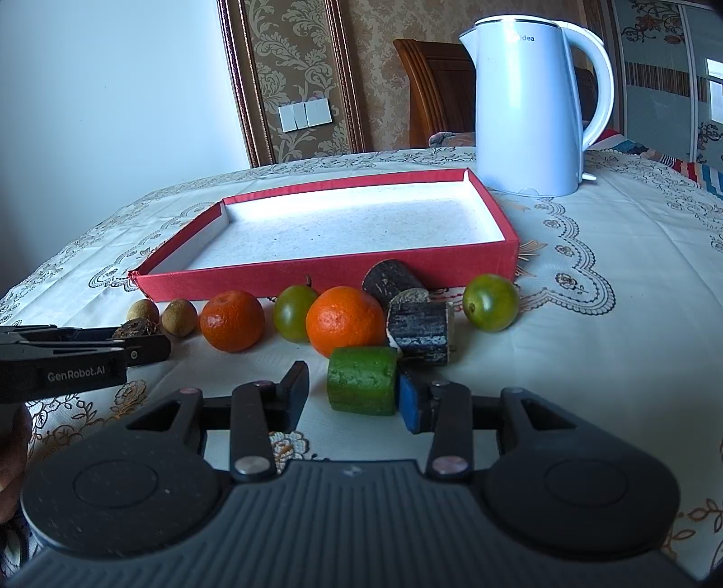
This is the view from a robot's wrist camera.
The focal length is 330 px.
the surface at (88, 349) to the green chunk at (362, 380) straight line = 13.8 centimetres
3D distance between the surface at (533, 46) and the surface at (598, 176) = 24.3 centimetres
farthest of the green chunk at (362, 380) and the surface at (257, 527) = the green chunk at (362, 380)
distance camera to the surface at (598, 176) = 40.5 centimetres
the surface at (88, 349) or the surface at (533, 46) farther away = the surface at (533, 46)
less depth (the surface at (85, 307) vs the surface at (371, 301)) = the surface at (371, 301)
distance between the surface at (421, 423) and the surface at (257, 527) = 6.3 centimetres
